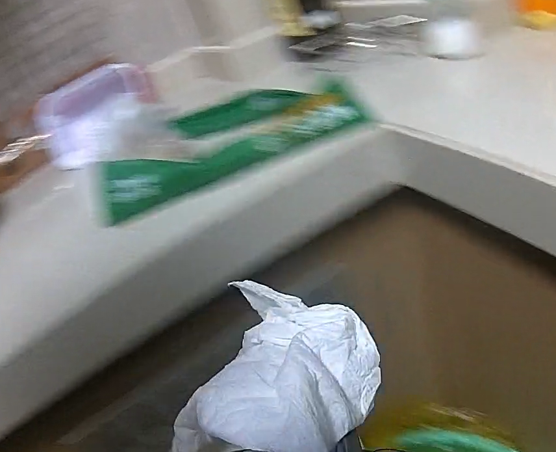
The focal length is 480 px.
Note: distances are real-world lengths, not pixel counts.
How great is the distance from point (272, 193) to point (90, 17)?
0.624 metres

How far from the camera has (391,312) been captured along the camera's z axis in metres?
0.484

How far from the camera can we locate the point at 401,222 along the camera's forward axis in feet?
1.426

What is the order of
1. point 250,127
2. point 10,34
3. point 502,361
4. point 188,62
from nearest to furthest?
point 502,361 → point 250,127 → point 10,34 → point 188,62

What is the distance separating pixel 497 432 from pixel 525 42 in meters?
0.453

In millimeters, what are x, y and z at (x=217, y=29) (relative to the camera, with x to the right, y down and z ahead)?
(-98, -314, 729)

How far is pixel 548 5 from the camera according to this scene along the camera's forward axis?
515mm

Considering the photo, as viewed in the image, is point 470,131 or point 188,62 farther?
point 188,62

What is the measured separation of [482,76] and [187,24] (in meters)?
0.586

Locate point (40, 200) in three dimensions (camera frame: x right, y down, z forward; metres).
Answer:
(-0.329, -0.047, 0.626)

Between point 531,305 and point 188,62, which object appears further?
point 188,62

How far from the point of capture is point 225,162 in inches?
15.95

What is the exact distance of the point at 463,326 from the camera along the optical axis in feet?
1.450

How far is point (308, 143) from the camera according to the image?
41.1 cm

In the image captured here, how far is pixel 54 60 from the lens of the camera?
2.519 ft

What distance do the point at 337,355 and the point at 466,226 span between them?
27.4 centimetres

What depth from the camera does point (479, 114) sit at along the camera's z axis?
36.9cm

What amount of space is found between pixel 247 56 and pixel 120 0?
28.9 cm

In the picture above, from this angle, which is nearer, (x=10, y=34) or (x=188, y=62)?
(x=10, y=34)

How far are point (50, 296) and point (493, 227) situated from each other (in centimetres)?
35.6

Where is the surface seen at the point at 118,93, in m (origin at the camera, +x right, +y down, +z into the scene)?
(-0.226, -0.195, 0.656)

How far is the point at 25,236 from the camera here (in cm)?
53.4

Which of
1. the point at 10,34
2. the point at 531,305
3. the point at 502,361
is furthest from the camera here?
the point at 10,34
